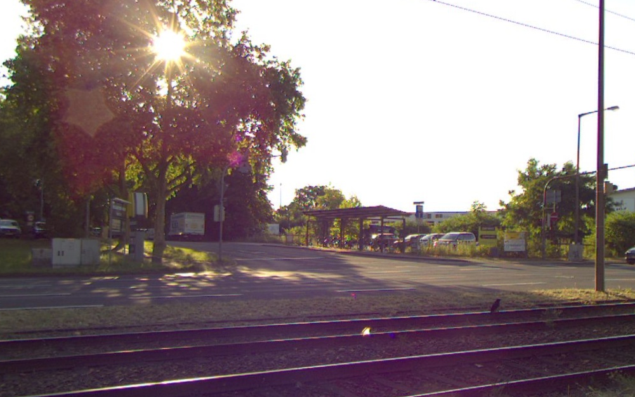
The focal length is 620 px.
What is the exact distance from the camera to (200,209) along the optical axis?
252 ft

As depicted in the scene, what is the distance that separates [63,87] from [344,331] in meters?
26.5

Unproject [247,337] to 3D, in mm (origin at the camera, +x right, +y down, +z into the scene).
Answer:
(-1069, 2032, 9378)

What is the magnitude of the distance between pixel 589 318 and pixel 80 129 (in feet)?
78.8

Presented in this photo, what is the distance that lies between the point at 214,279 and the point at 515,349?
14176 mm

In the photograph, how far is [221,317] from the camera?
1056 centimetres

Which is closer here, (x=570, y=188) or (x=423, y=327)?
(x=423, y=327)

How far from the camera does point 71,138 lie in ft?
93.8

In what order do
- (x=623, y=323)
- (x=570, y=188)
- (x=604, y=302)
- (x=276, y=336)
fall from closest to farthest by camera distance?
(x=276, y=336) < (x=623, y=323) < (x=604, y=302) < (x=570, y=188)

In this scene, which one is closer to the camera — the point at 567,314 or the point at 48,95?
the point at 567,314

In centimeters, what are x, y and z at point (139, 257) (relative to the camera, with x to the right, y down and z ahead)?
(-854, 273, 2982)

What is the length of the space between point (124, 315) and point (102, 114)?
2205 centimetres

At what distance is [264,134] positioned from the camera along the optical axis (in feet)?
141

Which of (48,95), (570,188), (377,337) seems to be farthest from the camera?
(570,188)

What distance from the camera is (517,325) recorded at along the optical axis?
10929 mm

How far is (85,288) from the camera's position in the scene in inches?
663

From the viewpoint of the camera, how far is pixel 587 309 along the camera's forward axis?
13.8 m

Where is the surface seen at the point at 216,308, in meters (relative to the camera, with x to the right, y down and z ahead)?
(-1.81, 1.90, 11.13)

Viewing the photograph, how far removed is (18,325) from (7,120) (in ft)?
131

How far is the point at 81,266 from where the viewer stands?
83.6ft

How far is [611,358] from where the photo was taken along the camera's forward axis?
26.5ft

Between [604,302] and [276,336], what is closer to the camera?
[276,336]

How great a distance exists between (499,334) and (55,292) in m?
10.9
